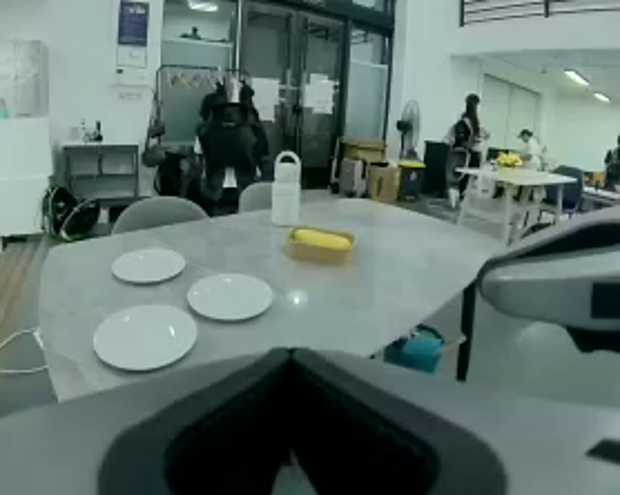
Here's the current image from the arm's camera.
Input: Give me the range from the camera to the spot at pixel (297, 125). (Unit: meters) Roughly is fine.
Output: Looks like 4.13 meters.
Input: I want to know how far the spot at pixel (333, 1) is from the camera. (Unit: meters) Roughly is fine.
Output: That's 3.76 meters.
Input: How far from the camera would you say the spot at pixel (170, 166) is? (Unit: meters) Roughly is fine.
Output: 3.19 meters.
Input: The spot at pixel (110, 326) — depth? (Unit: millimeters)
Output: Looks like 467 millimeters.
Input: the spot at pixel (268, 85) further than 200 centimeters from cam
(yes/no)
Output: yes
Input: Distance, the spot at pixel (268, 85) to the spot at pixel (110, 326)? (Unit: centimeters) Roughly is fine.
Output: I'd say 386 centimeters.
